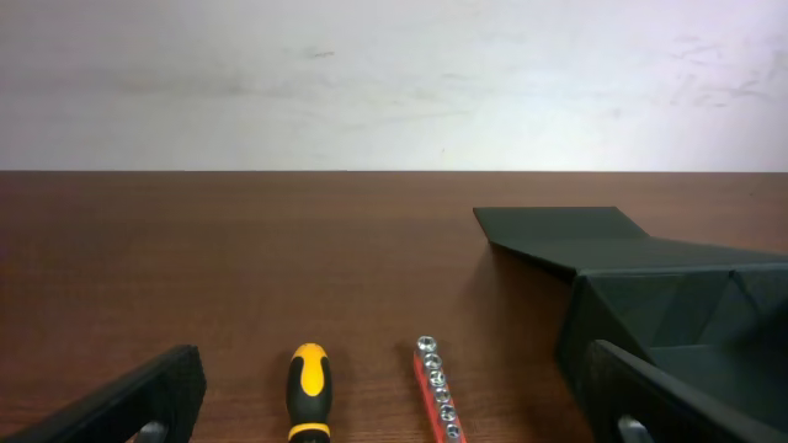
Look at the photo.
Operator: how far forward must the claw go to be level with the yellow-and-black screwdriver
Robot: 12.2 centimeters
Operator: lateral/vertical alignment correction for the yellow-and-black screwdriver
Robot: 5.6 centimeters to the left / 13.4 centimeters down
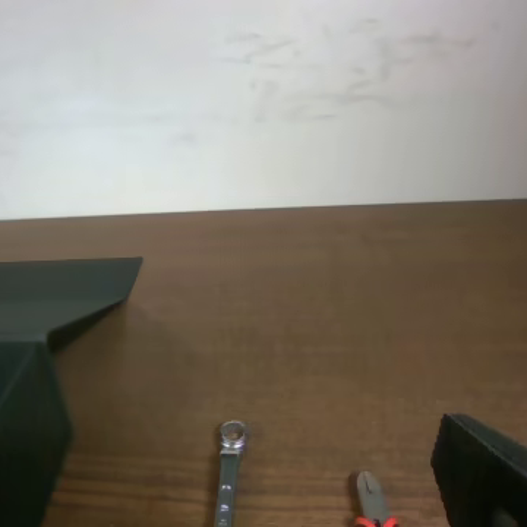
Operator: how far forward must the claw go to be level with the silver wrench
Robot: 18.1 centimeters
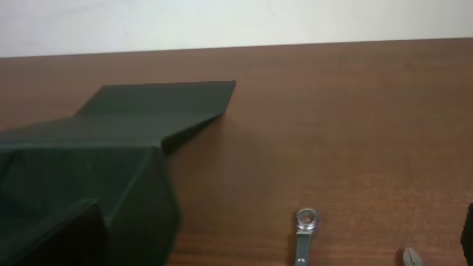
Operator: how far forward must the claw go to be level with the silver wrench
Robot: 18.0 centimeters
